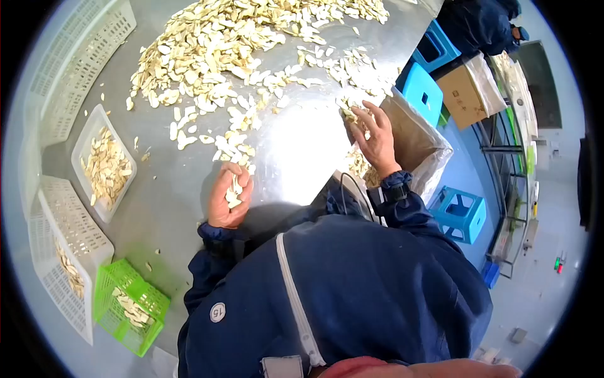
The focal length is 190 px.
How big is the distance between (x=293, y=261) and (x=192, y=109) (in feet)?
1.19

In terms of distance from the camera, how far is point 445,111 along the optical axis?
124.9 centimetres

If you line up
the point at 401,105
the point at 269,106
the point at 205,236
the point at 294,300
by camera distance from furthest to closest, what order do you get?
the point at 401,105
the point at 269,106
the point at 205,236
the point at 294,300

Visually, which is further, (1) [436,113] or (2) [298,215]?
(1) [436,113]

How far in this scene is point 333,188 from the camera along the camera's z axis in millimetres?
537

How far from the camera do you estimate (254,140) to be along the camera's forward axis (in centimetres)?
39.0

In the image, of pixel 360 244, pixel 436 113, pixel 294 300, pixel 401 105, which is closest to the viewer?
pixel 294 300

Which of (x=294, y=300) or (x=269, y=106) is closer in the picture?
(x=294, y=300)

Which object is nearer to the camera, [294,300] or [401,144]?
[294,300]

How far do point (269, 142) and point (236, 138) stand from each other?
0.07 metres

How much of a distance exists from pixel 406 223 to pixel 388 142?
181 mm

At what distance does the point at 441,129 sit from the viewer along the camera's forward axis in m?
1.38

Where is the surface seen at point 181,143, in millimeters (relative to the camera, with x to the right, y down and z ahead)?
(-249, -85, 359)

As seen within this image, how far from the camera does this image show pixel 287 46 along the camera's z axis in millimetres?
381

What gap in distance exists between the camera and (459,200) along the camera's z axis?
132.2 cm

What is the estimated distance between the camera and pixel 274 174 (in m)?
0.41

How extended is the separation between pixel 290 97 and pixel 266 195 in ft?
0.72

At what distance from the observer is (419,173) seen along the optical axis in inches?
23.18

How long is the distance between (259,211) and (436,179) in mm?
593

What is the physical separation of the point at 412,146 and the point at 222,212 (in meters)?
0.77

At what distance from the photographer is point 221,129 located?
0.38 m

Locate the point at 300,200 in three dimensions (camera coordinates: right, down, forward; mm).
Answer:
(8, 38, 421)

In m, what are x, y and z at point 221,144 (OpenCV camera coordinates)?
(-0.157, -0.079, 0.377)
